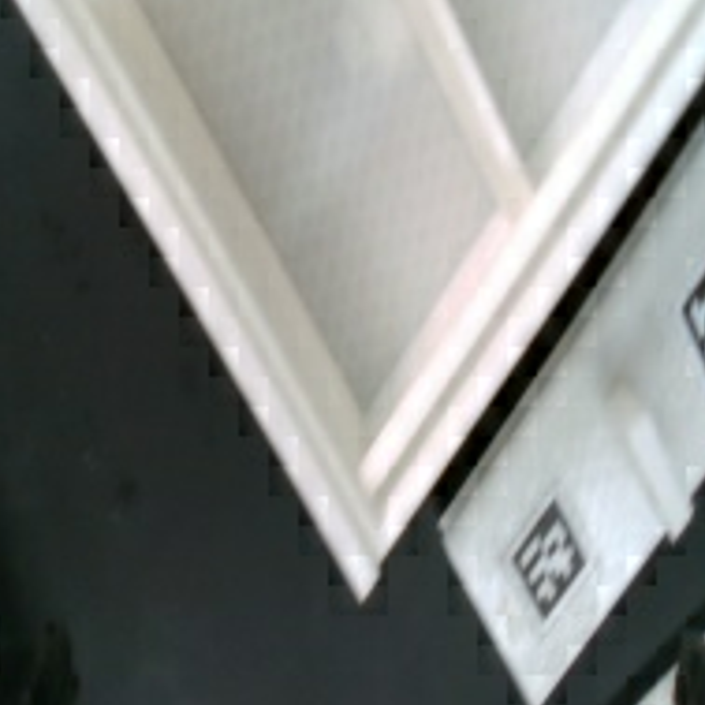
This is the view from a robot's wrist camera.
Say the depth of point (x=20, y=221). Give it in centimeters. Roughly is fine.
20
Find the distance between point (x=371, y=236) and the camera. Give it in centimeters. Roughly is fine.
21
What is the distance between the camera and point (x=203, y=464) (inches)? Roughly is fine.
8
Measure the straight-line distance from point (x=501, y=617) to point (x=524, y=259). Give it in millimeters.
94
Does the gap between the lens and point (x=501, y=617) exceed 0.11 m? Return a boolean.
True
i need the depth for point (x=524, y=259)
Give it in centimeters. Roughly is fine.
16
